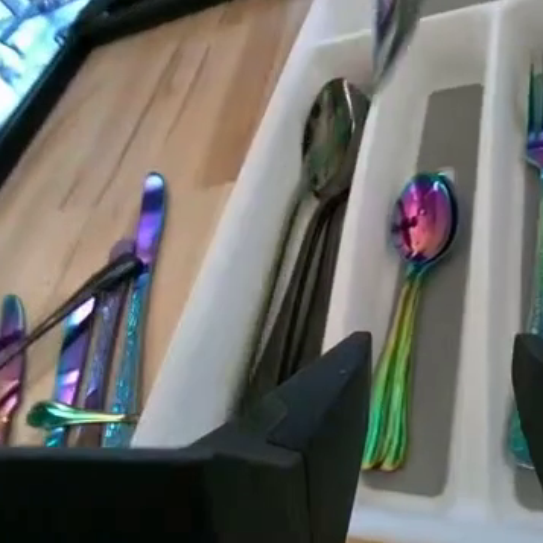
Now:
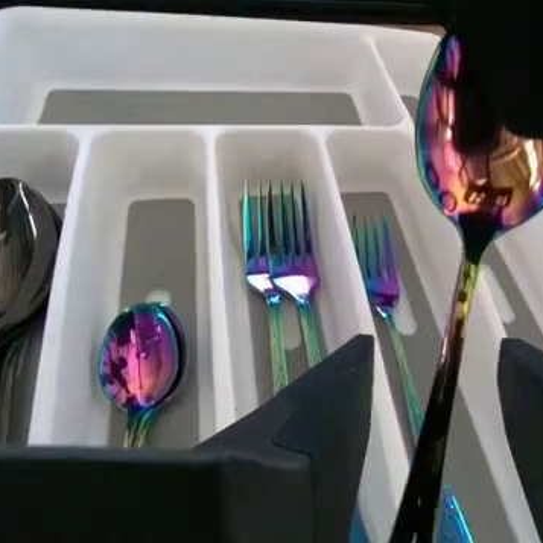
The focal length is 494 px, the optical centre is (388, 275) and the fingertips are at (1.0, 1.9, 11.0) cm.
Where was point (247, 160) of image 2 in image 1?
[534, 33]
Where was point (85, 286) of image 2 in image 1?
[386, 161]
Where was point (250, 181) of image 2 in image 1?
[533, 57]
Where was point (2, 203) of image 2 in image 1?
[333, 97]
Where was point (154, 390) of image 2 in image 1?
[429, 249]
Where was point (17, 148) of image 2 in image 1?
[347, 54]
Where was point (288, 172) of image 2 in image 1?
out of view
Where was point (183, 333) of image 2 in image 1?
[457, 202]
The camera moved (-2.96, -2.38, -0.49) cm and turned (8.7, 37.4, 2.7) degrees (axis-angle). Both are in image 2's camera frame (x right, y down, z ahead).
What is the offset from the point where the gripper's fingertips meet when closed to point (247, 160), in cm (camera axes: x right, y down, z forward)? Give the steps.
In image 1: (534, 33)
Lens distortion: small
Without the rotation = (534, 33) rotated by (-8.7, -37.4, -2.7) degrees = (190, 117)
Disparity in x = 190 - 247 = -57 px
Pixels from centre = 190 - 388 = -198 px
Depth = (focal length * move right - pixels from centre * move ahead) / disparity = (494 * (-2.96) - (-198) * (-0.49)) / (-57) = (-1462.24 - 97.02) / (-57) = -1559.26 / (-57) = 27.4 cm
Right of the camera = (x - centre x) * depth / focal length = (247 - 388) * 27.4 / 494 = -7.8 cm
Down from the camera = (y - centre y) * depth / focal length = (160 - 275) * 27.4 / 494 = -6.4 cm
From the fingertips = (right, down, depth) - fingertips = (-7.8, -6.4, 27.4) - (1.0, 1.9, 11.0) = (-8.8, -8.3, 16.4) cm
Between the fingers? no
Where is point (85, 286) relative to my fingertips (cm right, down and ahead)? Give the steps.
In image 1: (386, 161)
Lens distortion: small
Without the rotation = (386, 161) rotated by (-8.7, -37.4, -2.7) degrees = (7, 231)
Disparity in x = 7 - 85 = -78 px
Pixels from centre = 7 - 388 = -381 px
Depth = (focal length * move right - pixels from centre * move ahead) / disparity = (494 * (-2.96) - (-381) * (-0.49)) / (-78) = (-1462.24 - 186.69) / (-78) = -1648.93 / (-78) = 21.1 cm
Right of the camera = (x - centre x) * depth / focal length = (85 - 388) * 21.1 / 494 = -12.9 cm
Down from the camera = (y - centre y) * depth / focal length = (286 - 275) * 21.1 / 494 = 0.5 cm
From the fingertips = (right, down, depth) - fingertips = (-12.9, 0.5, 21.1) - (1.0, 1.9, 11.0) = (-13.9, -1.4, 10.1) cm
Between the fingers? no
